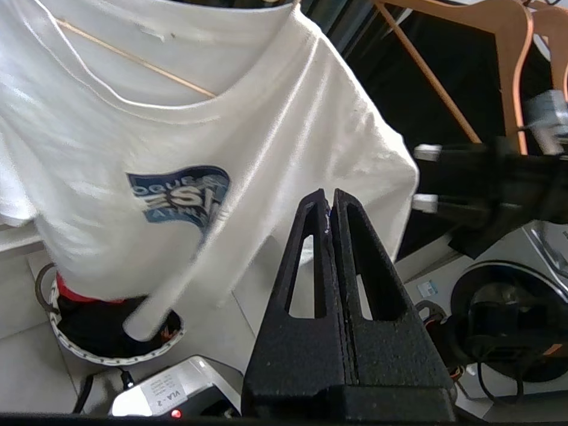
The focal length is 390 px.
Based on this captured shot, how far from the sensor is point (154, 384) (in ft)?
3.570

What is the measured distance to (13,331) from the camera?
48.11 inches

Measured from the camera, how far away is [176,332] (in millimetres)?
1114

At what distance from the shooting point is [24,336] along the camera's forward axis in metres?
1.226

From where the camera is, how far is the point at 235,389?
1.097 metres

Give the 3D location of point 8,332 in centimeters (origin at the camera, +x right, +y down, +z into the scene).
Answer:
(-85.7, 37.1, 121.7)

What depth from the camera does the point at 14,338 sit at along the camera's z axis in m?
1.213

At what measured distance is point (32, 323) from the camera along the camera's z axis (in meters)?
1.252

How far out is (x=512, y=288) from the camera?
1.466m

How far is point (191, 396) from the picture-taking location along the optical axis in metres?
1.086
